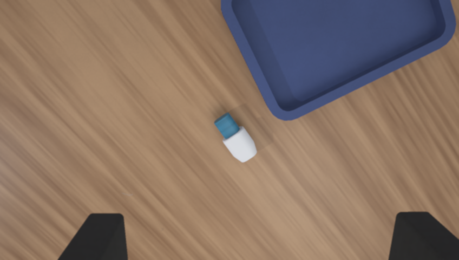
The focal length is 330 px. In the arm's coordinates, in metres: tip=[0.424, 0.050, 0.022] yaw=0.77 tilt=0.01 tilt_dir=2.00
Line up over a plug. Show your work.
Plug: at (236, 138)
Spot straight below the gripper: (238, 126)
Gap right in the image ≈ -0.001 m
Gap up in the image ≈ -0.006 m
Image right, in the arm's axes = (cos(yaw), sin(yaw)) = (cos(0.77), sin(0.77)) = (0.718, 0.696)
Image up, in the arm's axes = (-sin(yaw), cos(yaw)) = (-0.696, 0.718)
Move = gap right * image right + gap up * image up = -0.001 * (0.718, 0.696) + (-0.006) * (-0.696, 0.718) = (0.003, -0.005) m
Goal = tip + move = (0.424, 0.050) + (0.003, -0.005) = (0.427, 0.045) m
Length of the move = sqrt(0.003^2 + (-0.005)^2) = 0.006 m
Lined up already (within 0.02 m)? 0.006 < 0.02, so yes
